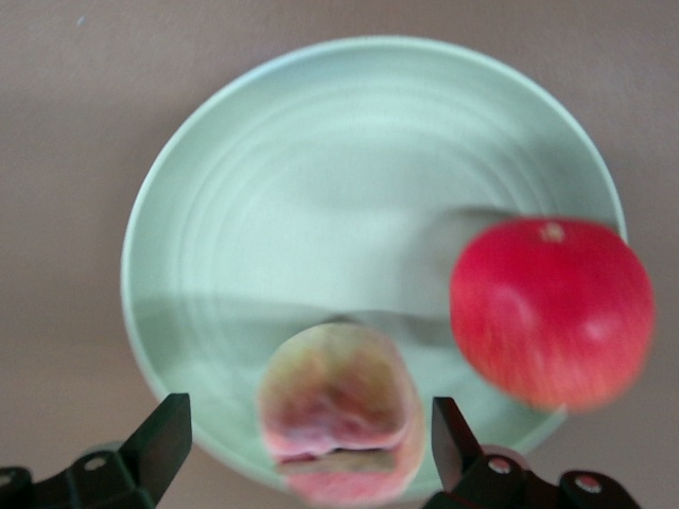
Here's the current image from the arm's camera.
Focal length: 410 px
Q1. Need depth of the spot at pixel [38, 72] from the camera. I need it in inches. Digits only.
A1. 6.9

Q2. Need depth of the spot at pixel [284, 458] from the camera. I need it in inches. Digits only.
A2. 6.4

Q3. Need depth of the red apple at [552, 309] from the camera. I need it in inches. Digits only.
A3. 5.6

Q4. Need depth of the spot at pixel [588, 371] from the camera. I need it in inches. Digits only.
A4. 5.7

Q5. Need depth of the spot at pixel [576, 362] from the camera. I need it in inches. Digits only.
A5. 5.6

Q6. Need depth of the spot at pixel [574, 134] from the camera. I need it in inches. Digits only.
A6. 6.6

